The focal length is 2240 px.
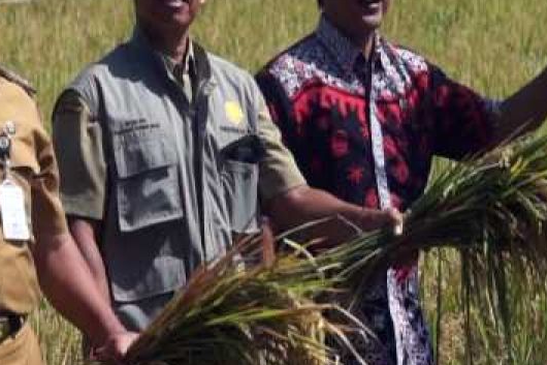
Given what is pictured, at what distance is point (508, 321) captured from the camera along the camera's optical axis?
4.72 m

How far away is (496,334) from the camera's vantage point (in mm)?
5589

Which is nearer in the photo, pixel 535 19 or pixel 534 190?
pixel 534 190

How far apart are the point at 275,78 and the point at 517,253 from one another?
2.13 ft

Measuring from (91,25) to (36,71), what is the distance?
3.22 m

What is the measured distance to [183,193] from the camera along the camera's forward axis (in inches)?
174

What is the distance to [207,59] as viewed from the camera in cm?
453

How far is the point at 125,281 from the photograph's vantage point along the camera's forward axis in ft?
14.6

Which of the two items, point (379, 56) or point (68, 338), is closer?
point (379, 56)

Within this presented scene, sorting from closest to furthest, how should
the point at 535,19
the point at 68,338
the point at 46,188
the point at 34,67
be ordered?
1. the point at 46,188
2. the point at 68,338
3. the point at 34,67
4. the point at 535,19

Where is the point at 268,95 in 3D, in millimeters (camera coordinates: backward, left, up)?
(-4828, 10, 187)

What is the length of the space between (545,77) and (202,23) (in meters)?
10.8

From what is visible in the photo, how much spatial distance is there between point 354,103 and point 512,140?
0.36 metres

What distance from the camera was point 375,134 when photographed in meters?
4.85

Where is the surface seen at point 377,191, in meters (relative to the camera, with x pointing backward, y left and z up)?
(-4.84, -0.22, -0.02)

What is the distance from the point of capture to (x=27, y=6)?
57.9ft

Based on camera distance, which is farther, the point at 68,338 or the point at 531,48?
the point at 531,48

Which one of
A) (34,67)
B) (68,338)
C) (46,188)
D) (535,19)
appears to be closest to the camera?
(46,188)

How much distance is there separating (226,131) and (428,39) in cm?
1074

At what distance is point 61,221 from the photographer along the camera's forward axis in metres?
4.25

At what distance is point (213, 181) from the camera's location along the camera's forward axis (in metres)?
4.49

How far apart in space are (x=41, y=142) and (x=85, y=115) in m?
0.17

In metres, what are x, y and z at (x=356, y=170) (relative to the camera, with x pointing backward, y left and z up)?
(-4.82, -0.18, 0.03)
